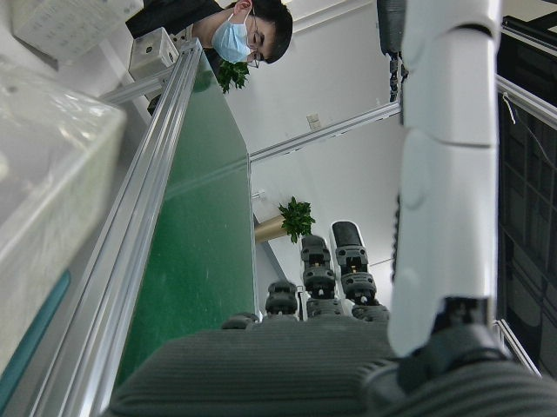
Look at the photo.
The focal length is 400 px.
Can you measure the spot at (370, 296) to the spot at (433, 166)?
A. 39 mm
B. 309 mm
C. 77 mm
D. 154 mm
D
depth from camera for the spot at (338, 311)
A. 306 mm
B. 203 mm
B
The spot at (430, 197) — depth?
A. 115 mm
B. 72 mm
B
